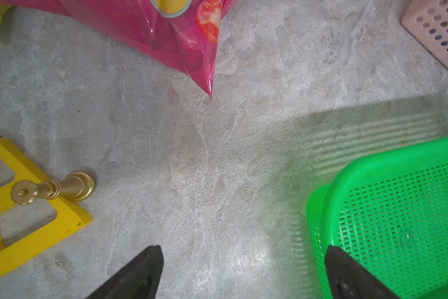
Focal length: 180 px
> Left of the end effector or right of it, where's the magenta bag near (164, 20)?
Left
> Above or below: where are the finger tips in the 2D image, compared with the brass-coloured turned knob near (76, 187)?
Below
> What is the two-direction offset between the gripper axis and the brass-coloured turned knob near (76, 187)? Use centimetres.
17.5 centimetres to the left, 2.7 centimetres down
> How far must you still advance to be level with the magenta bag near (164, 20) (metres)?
Approximately 0.117 metres
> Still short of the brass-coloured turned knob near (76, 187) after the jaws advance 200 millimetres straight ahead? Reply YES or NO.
NO
